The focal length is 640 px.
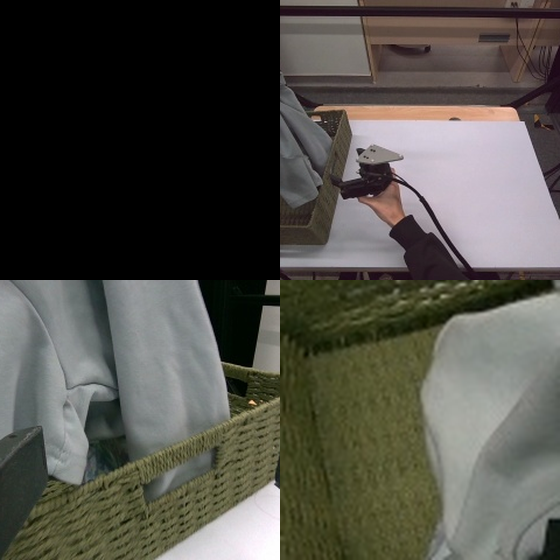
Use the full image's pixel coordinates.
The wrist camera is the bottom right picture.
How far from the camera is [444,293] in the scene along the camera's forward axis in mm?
471

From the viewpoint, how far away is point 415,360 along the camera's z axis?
19.60 inches

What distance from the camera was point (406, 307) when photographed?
480 mm

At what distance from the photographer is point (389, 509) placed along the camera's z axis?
19.05 inches

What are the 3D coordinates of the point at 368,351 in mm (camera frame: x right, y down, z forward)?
(-35, -52, 512)

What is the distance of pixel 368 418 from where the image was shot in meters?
0.502

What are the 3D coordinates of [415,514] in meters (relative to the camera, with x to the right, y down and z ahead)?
(-0.002, 0.069, 0.477)

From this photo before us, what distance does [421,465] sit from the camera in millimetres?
482

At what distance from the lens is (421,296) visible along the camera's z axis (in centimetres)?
47.2

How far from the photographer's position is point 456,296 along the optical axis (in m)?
0.475

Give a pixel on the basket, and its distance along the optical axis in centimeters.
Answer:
(328,392), 51.6 centimeters
